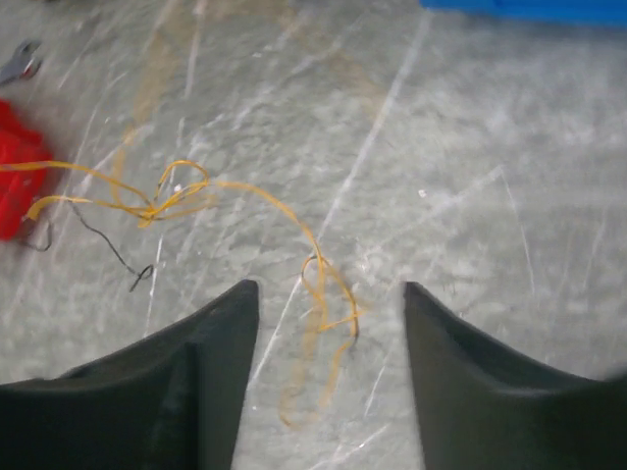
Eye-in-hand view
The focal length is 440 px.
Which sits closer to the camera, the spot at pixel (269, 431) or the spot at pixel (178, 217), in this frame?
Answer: The spot at pixel (269, 431)
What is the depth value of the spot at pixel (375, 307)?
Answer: About 25.9 centimeters
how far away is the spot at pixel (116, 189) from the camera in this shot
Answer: About 40.2 centimeters
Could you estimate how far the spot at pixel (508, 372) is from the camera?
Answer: About 7.1 centimeters
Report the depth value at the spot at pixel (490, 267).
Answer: About 23.0 centimeters
